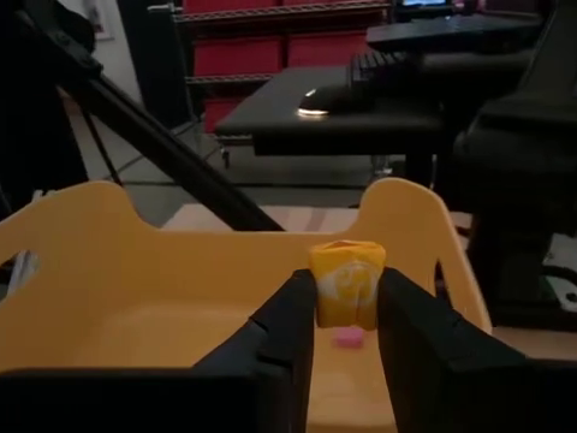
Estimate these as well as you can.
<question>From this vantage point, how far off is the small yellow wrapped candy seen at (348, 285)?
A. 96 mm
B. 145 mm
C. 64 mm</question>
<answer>A. 96 mm</answer>
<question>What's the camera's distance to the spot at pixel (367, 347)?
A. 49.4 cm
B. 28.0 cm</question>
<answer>B. 28.0 cm</answer>
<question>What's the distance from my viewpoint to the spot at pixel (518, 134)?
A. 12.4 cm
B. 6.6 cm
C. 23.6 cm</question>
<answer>C. 23.6 cm</answer>
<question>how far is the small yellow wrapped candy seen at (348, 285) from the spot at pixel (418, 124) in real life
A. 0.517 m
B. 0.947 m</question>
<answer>A. 0.517 m</answer>
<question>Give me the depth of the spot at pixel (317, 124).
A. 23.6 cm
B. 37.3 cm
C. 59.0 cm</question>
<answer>C. 59.0 cm</answer>
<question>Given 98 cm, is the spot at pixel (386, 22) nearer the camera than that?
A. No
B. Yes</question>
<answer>A. No</answer>
